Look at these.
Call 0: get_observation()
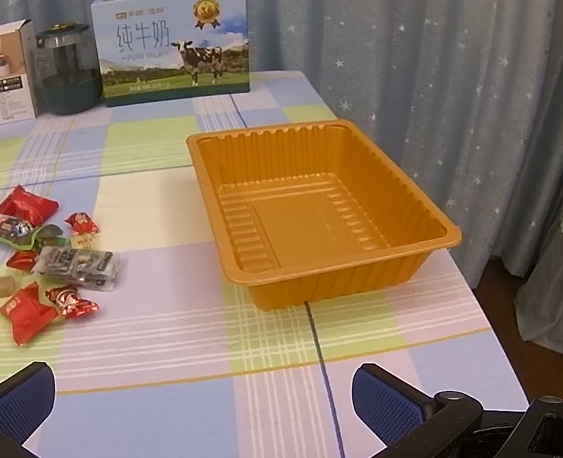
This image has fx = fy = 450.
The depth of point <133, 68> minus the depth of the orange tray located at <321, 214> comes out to 237 mm.
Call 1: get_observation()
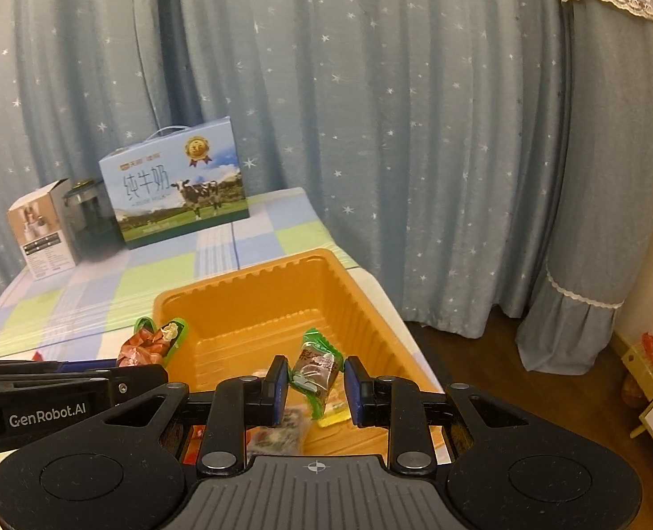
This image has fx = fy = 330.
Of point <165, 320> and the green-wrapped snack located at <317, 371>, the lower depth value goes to the green-wrapped snack located at <317, 371>.
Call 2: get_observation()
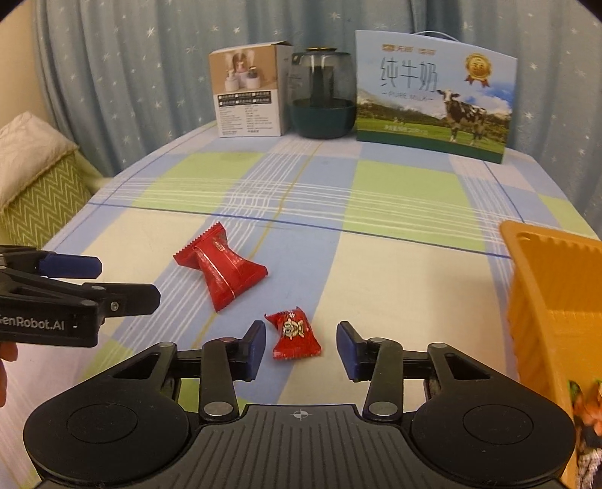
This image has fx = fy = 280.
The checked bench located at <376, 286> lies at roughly 213 mm from the camera.
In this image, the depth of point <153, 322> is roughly 198 mm.
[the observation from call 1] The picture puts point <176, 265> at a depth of 532 mm.
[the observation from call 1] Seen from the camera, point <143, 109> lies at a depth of 614 mm.
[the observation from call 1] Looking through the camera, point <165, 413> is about 68 mm away.
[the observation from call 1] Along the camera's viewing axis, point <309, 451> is 248 mm out.
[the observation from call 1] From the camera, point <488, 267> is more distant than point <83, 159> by 402 mm.
